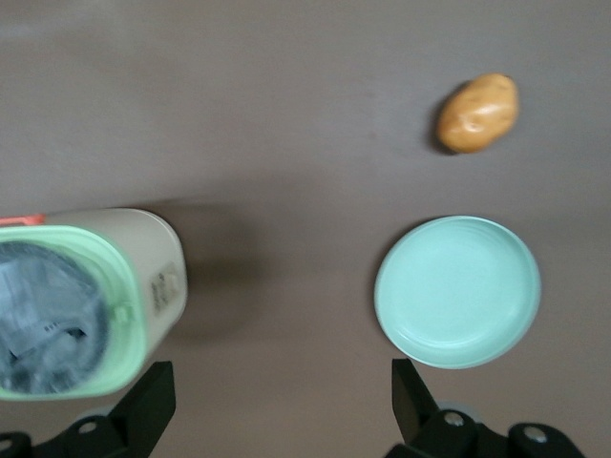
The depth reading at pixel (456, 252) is 18.0 inches.
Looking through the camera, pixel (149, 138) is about 17.6 inches away.
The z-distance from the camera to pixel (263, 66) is 16.8 inches.
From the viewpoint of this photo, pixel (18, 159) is 17.9 inches away.
